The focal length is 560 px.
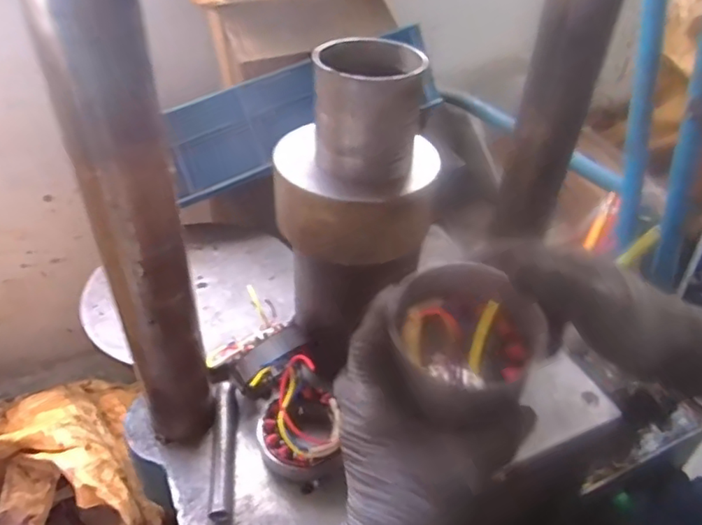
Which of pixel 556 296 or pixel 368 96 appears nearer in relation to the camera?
pixel 556 296

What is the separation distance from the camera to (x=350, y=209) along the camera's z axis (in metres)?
0.45

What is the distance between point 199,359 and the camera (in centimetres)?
52.7

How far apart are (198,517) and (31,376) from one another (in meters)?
0.80

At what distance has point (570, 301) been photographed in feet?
1.12

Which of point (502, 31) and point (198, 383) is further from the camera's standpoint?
point (502, 31)

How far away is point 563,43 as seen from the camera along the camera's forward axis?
49.3cm

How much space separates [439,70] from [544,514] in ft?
2.92

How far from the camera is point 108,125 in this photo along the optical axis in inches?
13.96

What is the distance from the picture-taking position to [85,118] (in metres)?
0.35

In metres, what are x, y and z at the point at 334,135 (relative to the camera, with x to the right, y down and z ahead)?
(-0.013, -0.105, 0.460)

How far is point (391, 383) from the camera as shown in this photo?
349mm

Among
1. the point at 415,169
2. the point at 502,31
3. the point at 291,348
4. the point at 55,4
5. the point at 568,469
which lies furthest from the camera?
the point at 502,31

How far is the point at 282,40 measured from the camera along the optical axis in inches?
30.23

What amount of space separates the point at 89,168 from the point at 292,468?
0.32 m

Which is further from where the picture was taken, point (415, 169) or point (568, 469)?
point (568, 469)

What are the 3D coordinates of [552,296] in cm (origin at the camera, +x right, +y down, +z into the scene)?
(12.2, 2.1, 34.0)

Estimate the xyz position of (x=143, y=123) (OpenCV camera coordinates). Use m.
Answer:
(-0.134, -0.090, 0.362)

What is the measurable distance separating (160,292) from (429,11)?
3.047 feet

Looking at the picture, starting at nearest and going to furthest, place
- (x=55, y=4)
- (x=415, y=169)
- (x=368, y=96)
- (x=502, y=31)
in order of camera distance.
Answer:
(x=55, y=4) → (x=368, y=96) → (x=415, y=169) → (x=502, y=31)

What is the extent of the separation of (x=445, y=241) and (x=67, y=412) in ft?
1.93

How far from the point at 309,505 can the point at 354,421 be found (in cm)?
20.3

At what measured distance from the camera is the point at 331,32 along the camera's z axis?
31.61 inches
